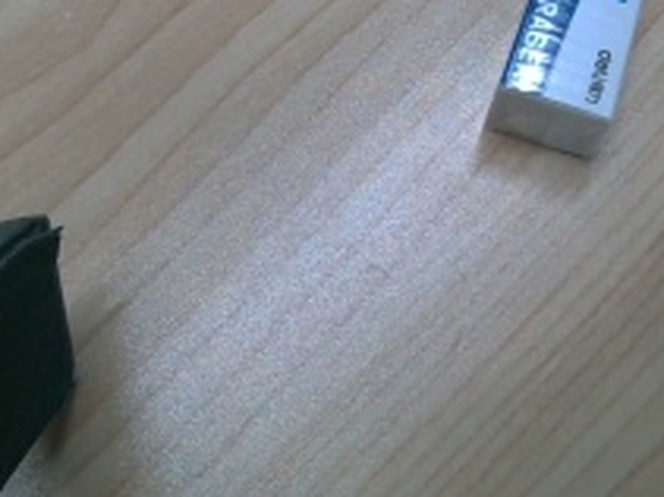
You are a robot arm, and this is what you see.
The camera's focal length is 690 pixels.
Q: How far does the blue sleeve at (571, 26) sit from the spot at (130, 350) (cm)? A rough figure will do. Reply in plain English.
A: Looks like 8 centimeters.
Q: How far is the blue sleeve at (571, 26) from me, looking through this camera (cm)? A rough figure will do. Reply in plain English.
A: Around 10 centimeters.
Q: Camera-wise, the spot at (284, 45) or the spot at (303, 460), which is closer? Reply in plain English.
A: The spot at (303, 460).
